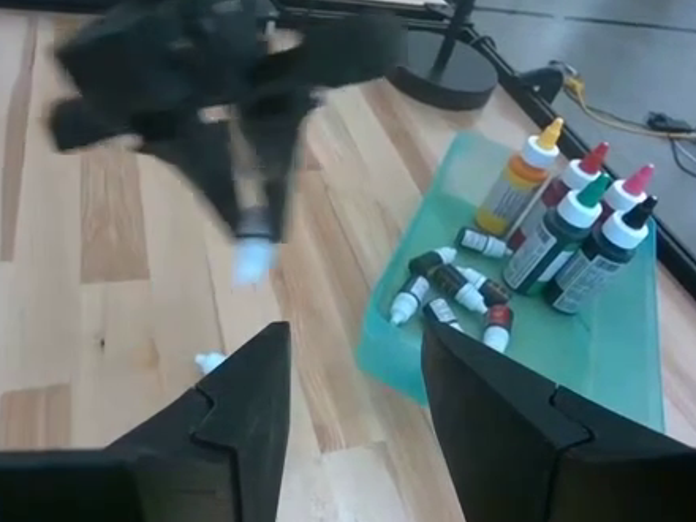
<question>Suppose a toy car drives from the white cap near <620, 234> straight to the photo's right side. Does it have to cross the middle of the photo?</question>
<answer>no</answer>
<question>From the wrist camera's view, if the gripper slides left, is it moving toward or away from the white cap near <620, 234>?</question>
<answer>away from</answer>
